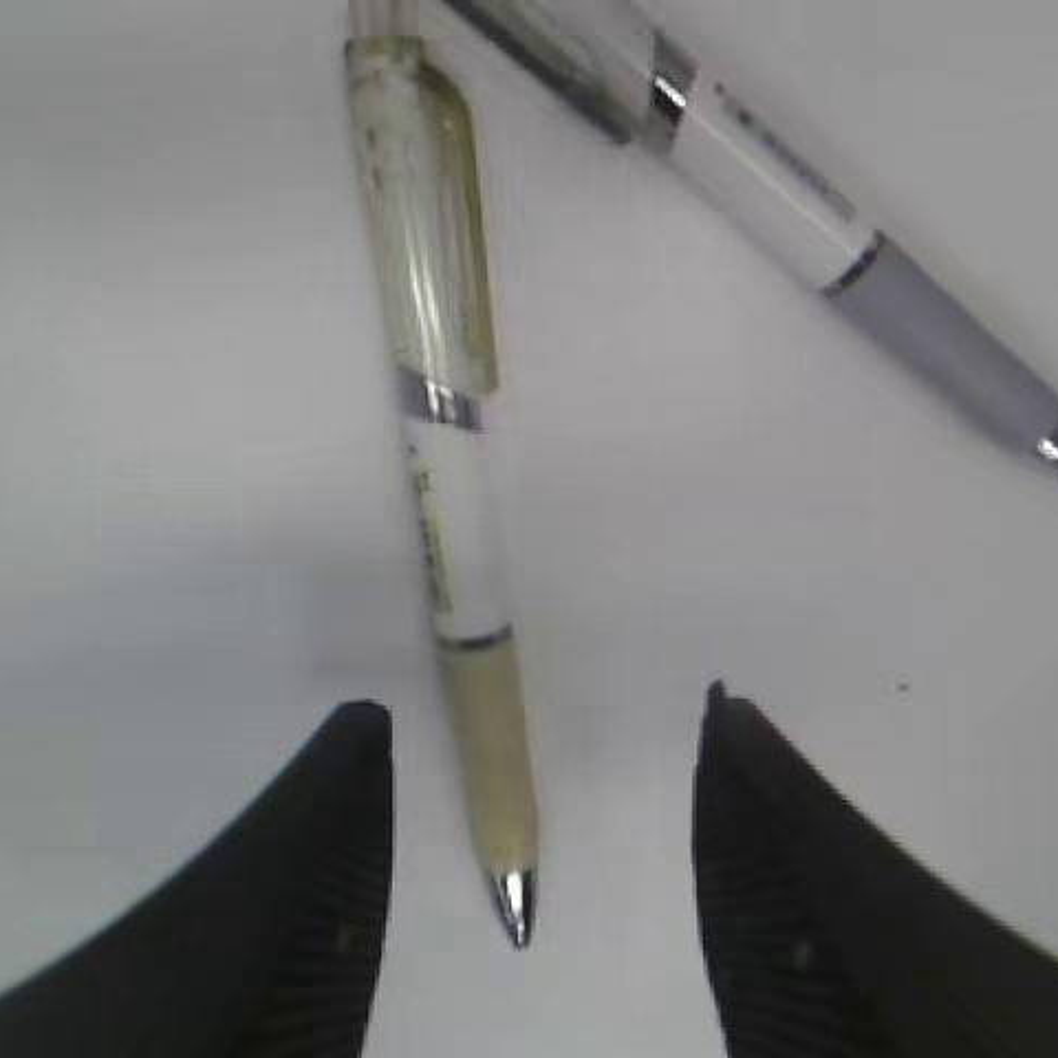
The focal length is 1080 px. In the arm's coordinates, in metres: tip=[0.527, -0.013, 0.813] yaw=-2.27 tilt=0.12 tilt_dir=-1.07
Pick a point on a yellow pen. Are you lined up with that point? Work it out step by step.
Yellow pen: pixel (448, 497)
Spot straight below the gripper: (526, 613)
Gap right in the picture: about -0.012 m
Gap up in the picture: about 0.021 m
Picture right, in the arm's axes = (cos(yaw), sin(yaw)) = (cos(-2.27), sin(-2.27)) = (-0.644, -0.765)
Picture up, in the arm's axes = (-sin(yaw), cos(yaw)) = (0.765, -0.644)
Move = gap right * picture right + gap up * picture up = -0.012 * (-0.644, -0.765) + 0.021 * (0.765, -0.644) = (0.024, -0.004) m
New position = tip + move = (0.527, -0.013) + (0.024, -0.004) = (0.551, -0.017) m
Distance to move = sqrt(0.024^2 + (-0.004)^2) = 0.024 m
Lined up (within 0.02 m)? 0.024 >= 0.02, so no
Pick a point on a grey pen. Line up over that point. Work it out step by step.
Grey pen: pixel (812, 221)
Spot straight below the gripper: (526, 613)
Gap right in the picture: about 0.039 m
Gap up in the picture: about 0.060 m
Picture right, in the arm's axes = (cos(yaw), sin(yaw)) = (cos(-2.27), sin(-2.27)) = (-0.644, -0.765)
Picture up, in the arm's axes = (-sin(yaw), cos(yaw)) = (0.765, -0.644)
Move = gap right * picture right + gap up * picture up = 0.039 * (-0.644, -0.765) + 0.060 * (0.765, -0.644) = (0.021, -0.068) m
New position = tip + move = (0.527, -0.013) + (0.021, -0.068) = (0.548, -0.081) m
Distance to move = sqrt(0.021^2 + (-0.068)^2) = 0.071 m
Lined up already (within 0.02 m)? 0.071 >= 0.02, so no
